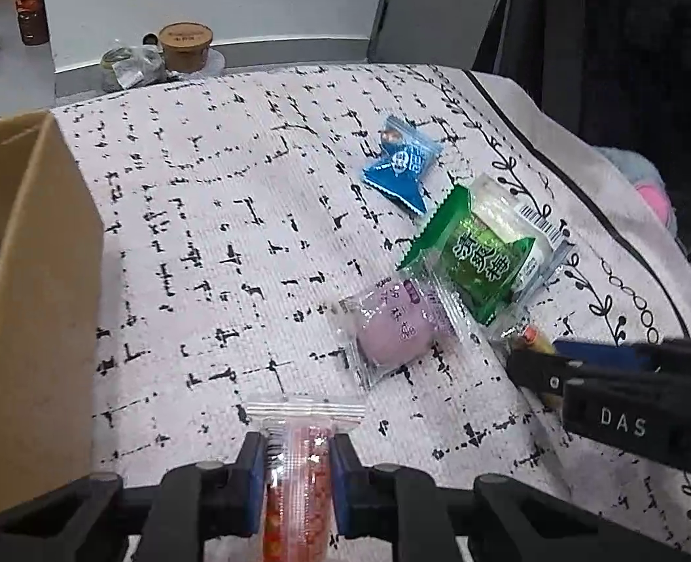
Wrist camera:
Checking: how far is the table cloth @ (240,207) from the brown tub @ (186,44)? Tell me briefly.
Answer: About 97 cm apart.
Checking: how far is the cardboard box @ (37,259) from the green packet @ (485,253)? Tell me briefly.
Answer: About 20 cm apart.
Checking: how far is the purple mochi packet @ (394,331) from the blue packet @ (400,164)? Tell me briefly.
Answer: About 11 cm apart.
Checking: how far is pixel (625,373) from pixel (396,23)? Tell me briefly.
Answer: About 135 cm apart.
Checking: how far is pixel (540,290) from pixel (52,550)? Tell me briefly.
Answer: About 28 cm apart.
